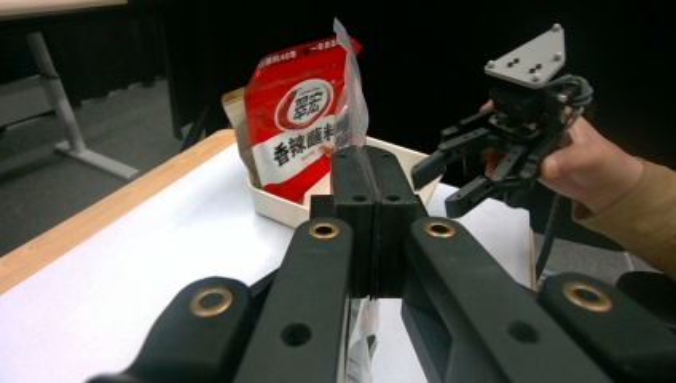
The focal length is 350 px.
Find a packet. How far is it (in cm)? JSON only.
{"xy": [297, 83], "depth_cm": 38.4}
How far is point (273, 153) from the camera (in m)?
0.41
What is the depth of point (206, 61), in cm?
140.4
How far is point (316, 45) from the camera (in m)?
0.37
